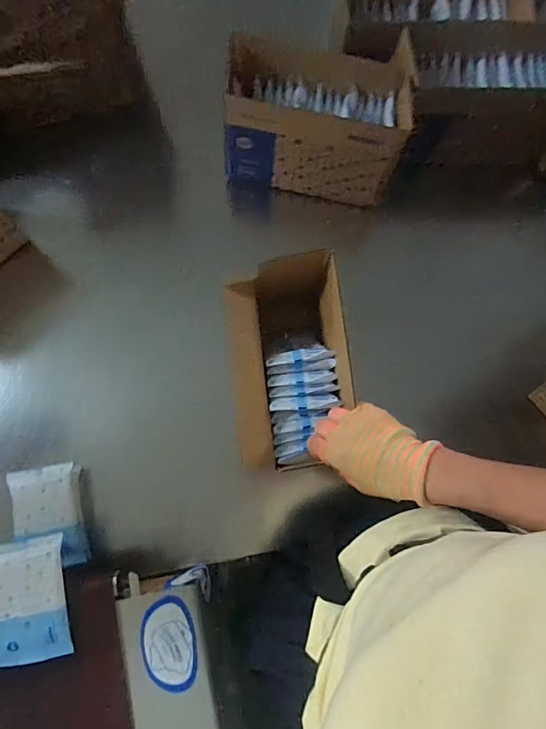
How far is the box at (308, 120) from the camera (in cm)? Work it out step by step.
Opposite edges: (225, 120), (414, 120)
Real size ≈ 27.3 cm
Apparent size = 414 - 225 = 189 px
Focal length ≈ 450 px
Distance from the camera = focal length * real size / apparent size = 450 * 27.3 / 189 = 65.0 cm
